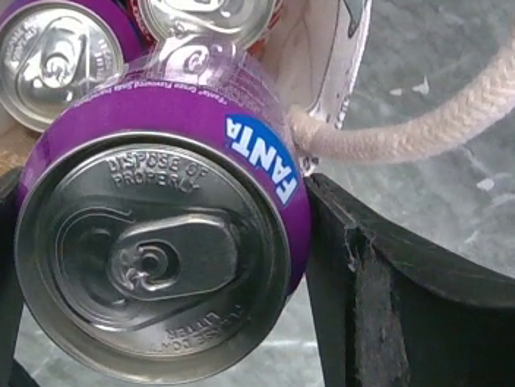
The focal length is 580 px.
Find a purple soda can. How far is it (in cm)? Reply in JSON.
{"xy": [161, 238], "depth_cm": 10.9}
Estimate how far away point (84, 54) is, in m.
0.227
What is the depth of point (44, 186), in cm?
11.1
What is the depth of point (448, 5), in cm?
33.9
